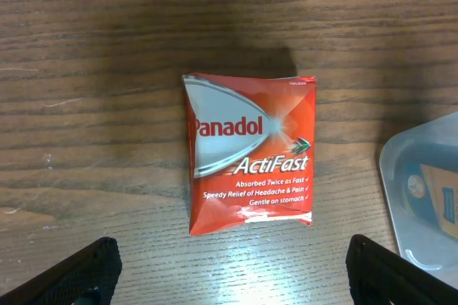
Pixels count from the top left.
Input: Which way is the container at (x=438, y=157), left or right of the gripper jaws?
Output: right
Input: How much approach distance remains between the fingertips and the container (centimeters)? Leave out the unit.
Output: 6.2
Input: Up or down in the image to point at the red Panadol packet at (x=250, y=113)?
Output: up
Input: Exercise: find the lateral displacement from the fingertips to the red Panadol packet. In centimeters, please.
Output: right: 1.3
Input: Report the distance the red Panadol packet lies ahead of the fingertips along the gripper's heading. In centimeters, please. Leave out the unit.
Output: 6.1
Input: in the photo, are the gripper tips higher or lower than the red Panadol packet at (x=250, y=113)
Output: lower
